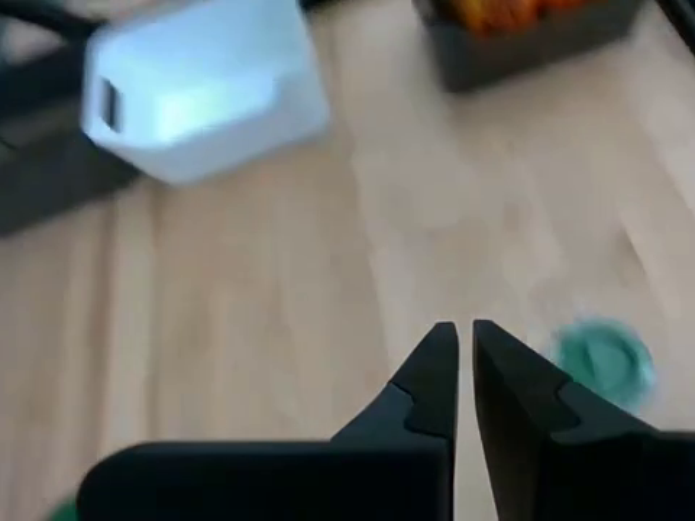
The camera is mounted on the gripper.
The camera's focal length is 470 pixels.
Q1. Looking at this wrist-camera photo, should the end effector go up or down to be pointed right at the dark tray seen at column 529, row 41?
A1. Up.

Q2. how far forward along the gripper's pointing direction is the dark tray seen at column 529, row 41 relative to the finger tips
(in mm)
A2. About 316mm.

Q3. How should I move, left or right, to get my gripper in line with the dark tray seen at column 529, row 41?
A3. Right.

